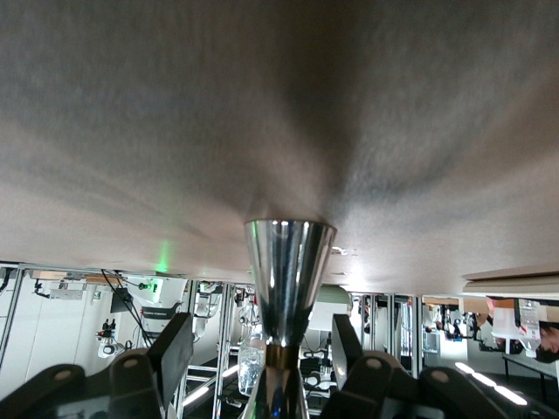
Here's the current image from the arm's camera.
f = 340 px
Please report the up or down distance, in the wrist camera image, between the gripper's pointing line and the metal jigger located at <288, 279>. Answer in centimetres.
3.9 centimetres up

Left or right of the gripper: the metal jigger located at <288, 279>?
right

